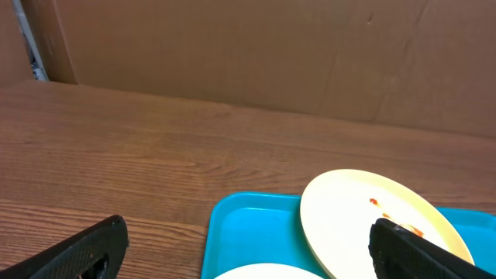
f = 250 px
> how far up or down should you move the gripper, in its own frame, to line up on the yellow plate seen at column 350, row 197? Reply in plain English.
The up/down offset of the yellow plate seen at column 350, row 197 from the tool axis, in the gripper frame, is 14.7 cm down.
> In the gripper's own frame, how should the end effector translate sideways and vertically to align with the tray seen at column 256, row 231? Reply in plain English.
To line the gripper up with the tray seen at column 256, row 231 in its own frame, it should move 0.9 cm right and 15.5 cm down.
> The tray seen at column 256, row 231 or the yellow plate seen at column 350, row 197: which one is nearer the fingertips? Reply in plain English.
For the tray versus the yellow plate seen at column 350, row 197, the item nearer the tool tip is the tray.
